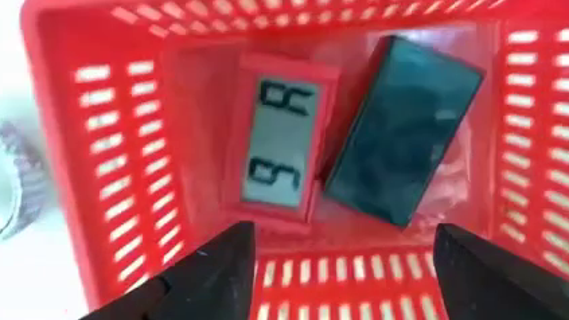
How big is the black rectangle along its longest side? [centimeters] A rough figure will do.
Measured end to end, the black rectangle is approximately 6 centimetres.
I'm about to grab the black rectangle. How wide is it? [centimeters] A rough figure will do.
Edge to edge, the black rectangle spans 3 centimetres.
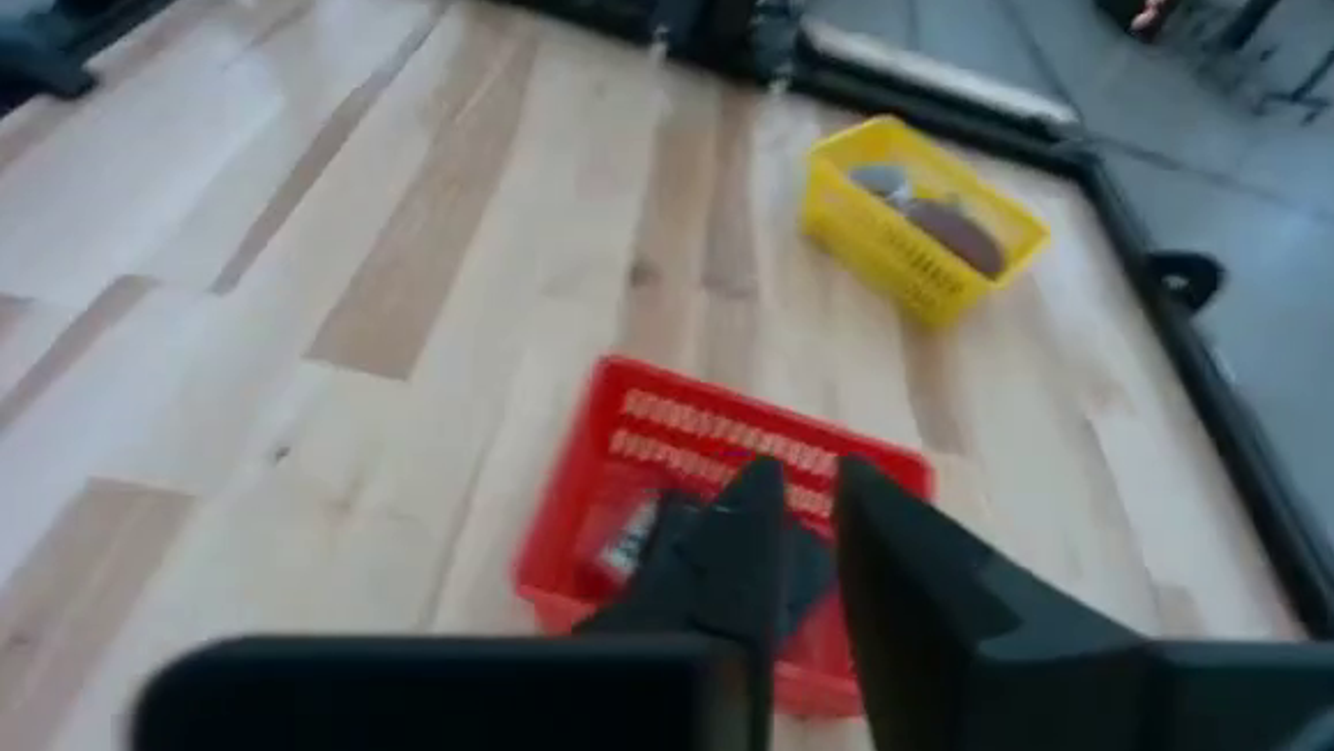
I'm about to grab the yellow basket at 858,226. How wide is it? [centimeters] A rough figure will do.
Edge to edge, the yellow basket at 858,226 spans 15 centimetres.
